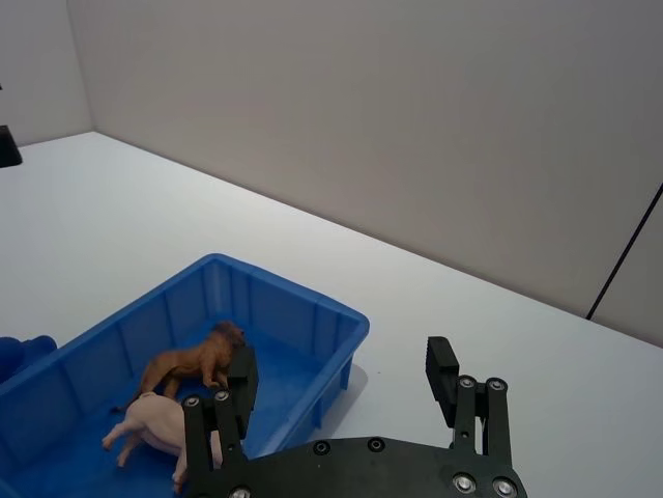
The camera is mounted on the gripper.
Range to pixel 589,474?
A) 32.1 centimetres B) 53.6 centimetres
A) 32.1 centimetres

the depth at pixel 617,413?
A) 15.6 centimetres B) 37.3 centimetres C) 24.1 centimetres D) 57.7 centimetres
B) 37.3 centimetres

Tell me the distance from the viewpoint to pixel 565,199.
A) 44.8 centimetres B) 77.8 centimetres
A) 44.8 centimetres

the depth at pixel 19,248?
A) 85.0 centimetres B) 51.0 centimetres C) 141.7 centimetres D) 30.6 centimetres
B) 51.0 centimetres

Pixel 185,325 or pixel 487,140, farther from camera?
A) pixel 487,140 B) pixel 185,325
A) pixel 487,140

